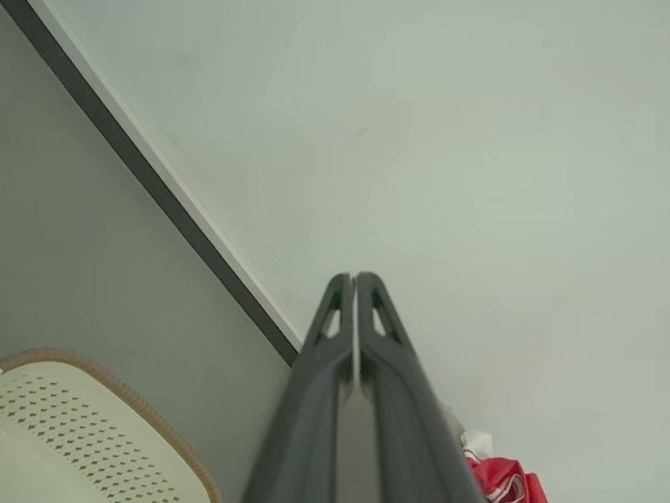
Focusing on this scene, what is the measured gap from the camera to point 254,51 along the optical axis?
1.766ft

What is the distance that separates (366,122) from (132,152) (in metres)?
0.38

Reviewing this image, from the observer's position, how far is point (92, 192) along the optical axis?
592 millimetres

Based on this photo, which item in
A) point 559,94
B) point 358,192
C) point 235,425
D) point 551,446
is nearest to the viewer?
point 559,94

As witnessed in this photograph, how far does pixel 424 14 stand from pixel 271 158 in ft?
0.95

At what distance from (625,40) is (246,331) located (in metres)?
0.76

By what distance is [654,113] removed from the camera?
0.50 m

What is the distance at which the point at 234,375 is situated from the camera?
2.398 feet

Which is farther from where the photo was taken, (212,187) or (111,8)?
(212,187)

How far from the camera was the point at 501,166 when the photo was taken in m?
0.57

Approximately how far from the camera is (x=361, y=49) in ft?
1.69

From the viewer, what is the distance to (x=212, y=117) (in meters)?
0.60

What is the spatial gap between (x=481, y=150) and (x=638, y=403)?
66.2cm

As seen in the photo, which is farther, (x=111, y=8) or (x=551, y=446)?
(x=551, y=446)

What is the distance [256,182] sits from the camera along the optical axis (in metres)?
0.65

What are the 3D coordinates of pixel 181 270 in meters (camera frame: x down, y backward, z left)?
(0.034, -0.699, 0.270)

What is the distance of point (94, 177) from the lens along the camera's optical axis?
60.3 centimetres

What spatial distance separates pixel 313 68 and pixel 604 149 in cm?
41.6

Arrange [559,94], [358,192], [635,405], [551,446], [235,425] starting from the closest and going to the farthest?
[559,94] < [358,192] < [235,425] < [635,405] < [551,446]

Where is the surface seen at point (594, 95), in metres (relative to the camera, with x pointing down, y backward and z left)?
(-0.203, -0.500, -0.337)

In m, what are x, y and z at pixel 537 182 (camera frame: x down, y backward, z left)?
(-0.102, -0.574, -0.297)

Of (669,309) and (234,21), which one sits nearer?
(234,21)

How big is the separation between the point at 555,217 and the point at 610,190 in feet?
0.27
